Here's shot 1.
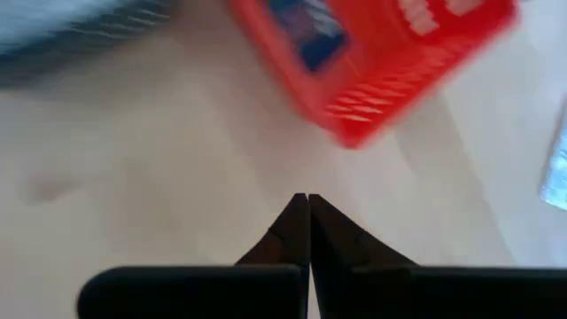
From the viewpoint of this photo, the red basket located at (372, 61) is 170 millimetres away.
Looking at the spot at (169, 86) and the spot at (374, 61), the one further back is the spot at (374, 61).
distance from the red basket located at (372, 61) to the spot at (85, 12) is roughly 149 millimetres
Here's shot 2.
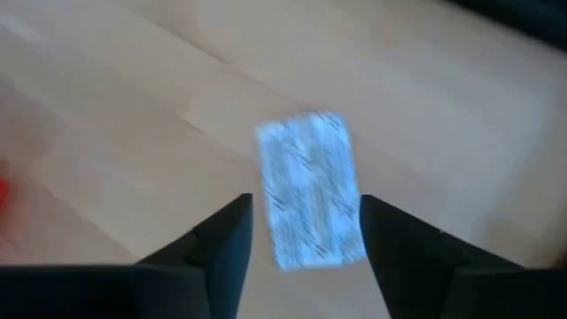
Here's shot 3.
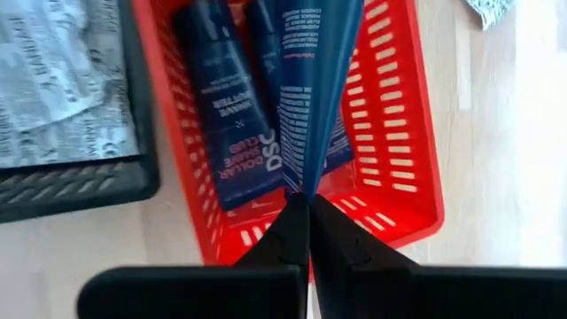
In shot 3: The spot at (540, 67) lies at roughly 235 millimetres from the camera.
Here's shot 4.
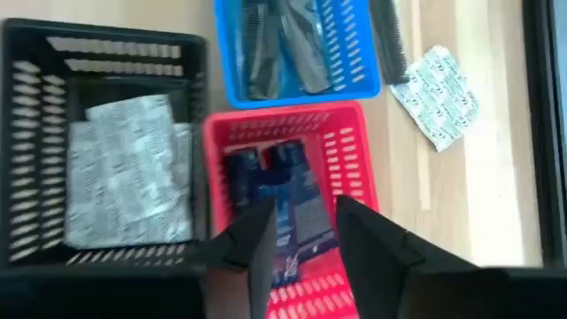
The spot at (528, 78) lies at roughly 334 millimetres from the camera.
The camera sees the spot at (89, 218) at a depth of 203 millimetres.
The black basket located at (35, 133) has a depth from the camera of 176 millimetres.
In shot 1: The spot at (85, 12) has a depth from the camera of 129 millimetres.
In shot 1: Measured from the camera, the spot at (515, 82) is 214 millimetres away.
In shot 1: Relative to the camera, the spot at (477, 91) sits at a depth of 204 millimetres.
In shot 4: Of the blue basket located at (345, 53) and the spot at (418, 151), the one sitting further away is the spot at (418, 151).
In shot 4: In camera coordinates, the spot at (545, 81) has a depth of 322 millimetres.
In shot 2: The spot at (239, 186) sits 184 millimetres from the camera.
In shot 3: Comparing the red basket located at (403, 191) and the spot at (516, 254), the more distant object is the spot at (516, 254).
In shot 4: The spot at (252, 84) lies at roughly 237 millimetres from the camera.
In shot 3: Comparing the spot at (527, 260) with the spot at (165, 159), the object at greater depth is the spot at (527, 260).
